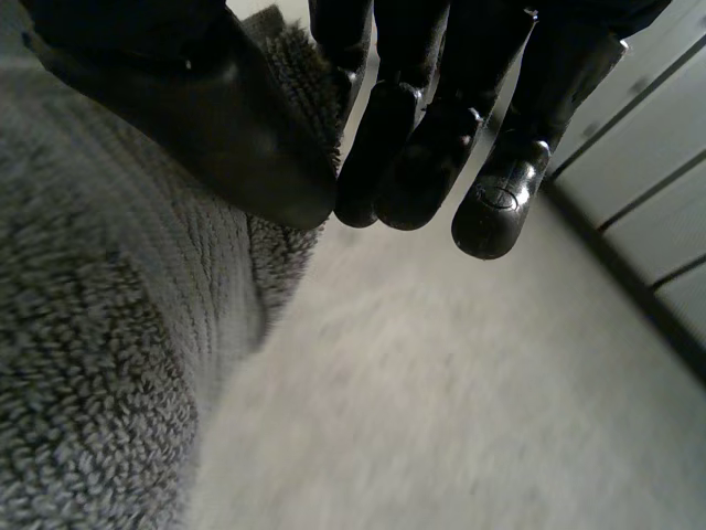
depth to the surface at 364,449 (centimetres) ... 63.3
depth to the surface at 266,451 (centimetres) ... 56.0
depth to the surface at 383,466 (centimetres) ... 63.3
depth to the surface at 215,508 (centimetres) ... 49.6
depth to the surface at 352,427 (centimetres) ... 64.4
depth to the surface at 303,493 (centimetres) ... 55.4
